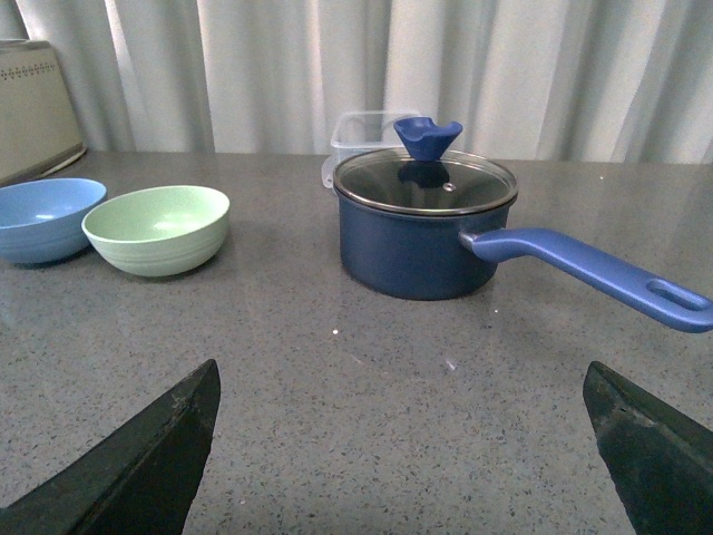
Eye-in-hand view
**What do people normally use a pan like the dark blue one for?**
Cooking food on a stove

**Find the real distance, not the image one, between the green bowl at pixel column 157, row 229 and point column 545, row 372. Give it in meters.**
0.403 metres

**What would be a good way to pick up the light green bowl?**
Grip it gently by the rim or support it from both sides, keeping it level.

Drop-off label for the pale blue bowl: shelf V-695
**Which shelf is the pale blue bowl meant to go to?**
Shelf V-695

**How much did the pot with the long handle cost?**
The photo doesn't show what the pot cost, so I can't tell.

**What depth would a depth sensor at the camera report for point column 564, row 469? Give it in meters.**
0.249 metres

